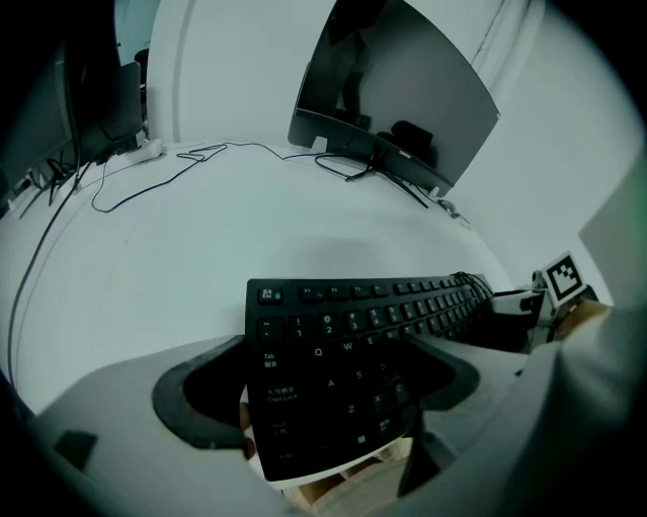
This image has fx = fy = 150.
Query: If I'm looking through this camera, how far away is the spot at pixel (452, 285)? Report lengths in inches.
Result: 6.0 in
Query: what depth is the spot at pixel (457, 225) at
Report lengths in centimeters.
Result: 51.4 cm
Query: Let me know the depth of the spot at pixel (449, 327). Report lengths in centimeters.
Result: 12.7 cm
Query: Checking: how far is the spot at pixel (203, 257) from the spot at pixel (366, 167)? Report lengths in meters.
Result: 0.530 m
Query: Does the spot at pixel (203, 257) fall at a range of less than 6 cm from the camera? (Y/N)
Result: N
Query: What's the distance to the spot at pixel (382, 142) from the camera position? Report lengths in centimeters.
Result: 32.2 cm
